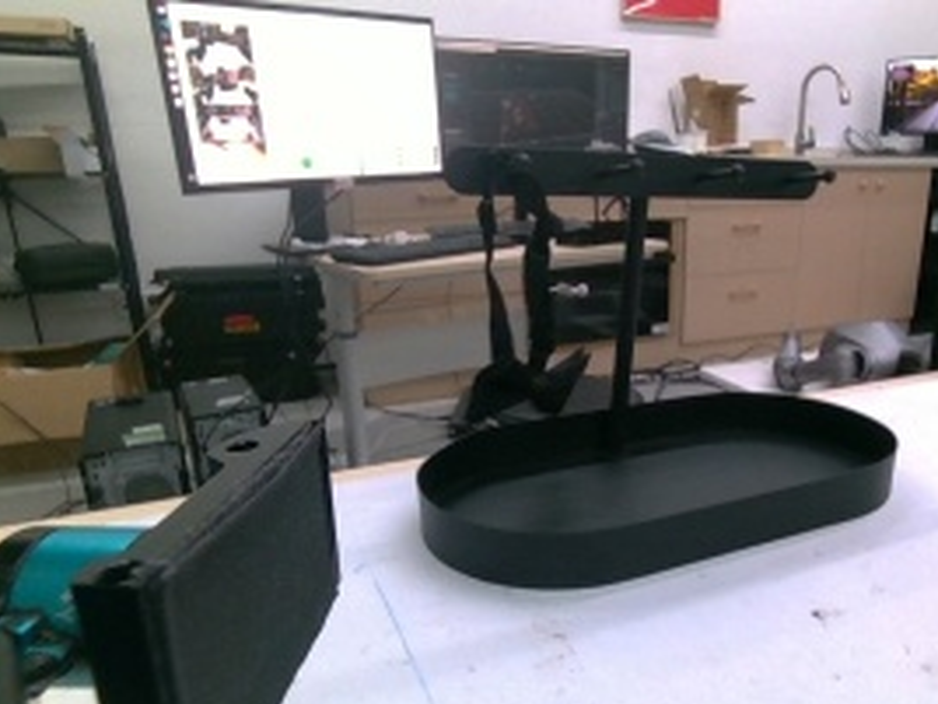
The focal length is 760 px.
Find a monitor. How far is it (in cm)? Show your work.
Position in the image: (299, 82)
Edges: (166, 106), (435, 106)
Size in pixels = 435 - 166 = 269 px
Physical size ~ 58.8 cm
Distance from the camera = focal length * physical size / size in pixels = 760 * 58.8 / 269 = 166.1 cm
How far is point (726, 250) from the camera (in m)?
3.15
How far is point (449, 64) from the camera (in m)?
1.86
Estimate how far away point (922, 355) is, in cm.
258.0
